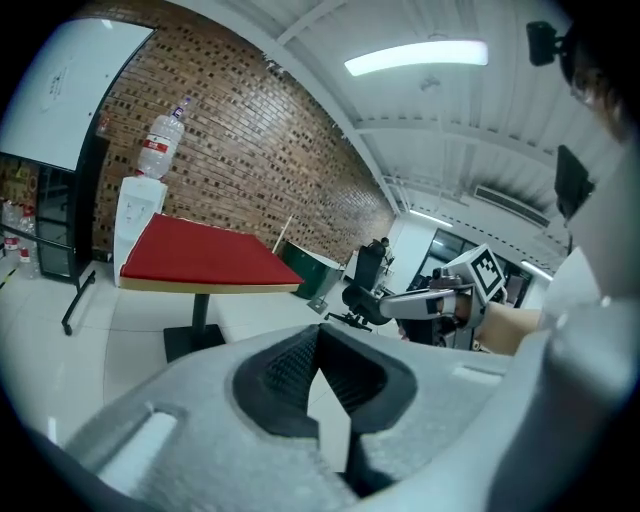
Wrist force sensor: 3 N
**Which object has the greater depth, the spot seen at (201, 255) or the surface at (418, 336)?**
spot seen at (201, 255)

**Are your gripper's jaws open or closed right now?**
They are open, with a gap between the dark pads.

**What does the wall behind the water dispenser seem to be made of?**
It seems to be made of brick.

**What's the depth of the surface at (257, 300) in this frame, in cm? Digits only.**
158

**At what distance from the camera does the surface at (190, 182) appear, in cm? Digits only.**
106

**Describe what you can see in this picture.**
Past my gripper's dark jaws is a room with a red-topped table, a water dispenser with a large bottle on it, a whiteboard, a patterned wall, and, on the right, a robotic-looking device with a black-and-white square marker.

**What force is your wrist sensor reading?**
My wrist force sensor is reading 3 N.

